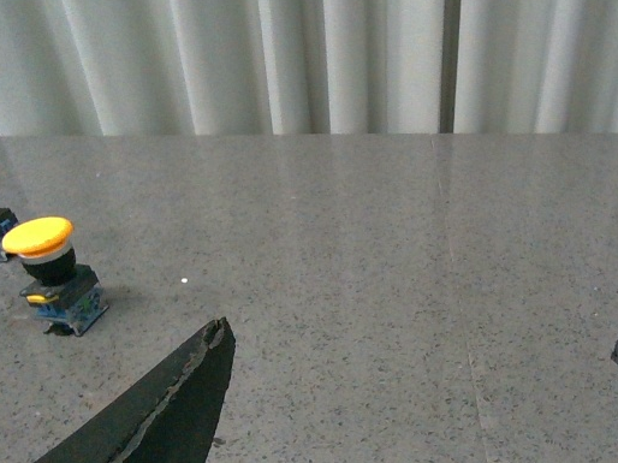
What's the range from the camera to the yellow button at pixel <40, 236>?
11.7 in
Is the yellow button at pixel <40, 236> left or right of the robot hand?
left
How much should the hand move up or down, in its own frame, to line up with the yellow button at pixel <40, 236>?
down 3.4 in
